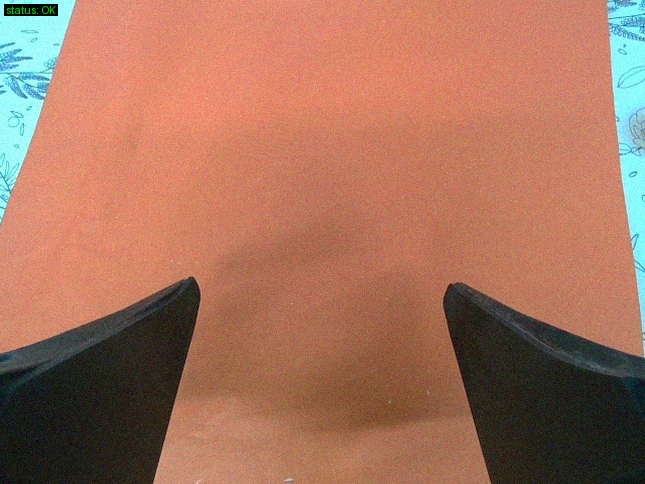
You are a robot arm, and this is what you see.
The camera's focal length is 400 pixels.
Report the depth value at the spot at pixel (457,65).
~0.202 m
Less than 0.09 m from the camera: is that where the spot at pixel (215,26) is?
no
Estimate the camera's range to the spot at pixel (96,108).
~0.196 m
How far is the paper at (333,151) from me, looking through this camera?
~0.189 m
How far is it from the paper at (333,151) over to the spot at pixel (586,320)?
~0.134 m
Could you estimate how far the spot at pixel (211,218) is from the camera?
~0.181 m
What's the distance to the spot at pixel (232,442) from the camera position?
~0.156 m
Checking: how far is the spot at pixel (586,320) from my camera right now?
~0.168 m
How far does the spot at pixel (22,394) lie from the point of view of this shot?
~0.065 m
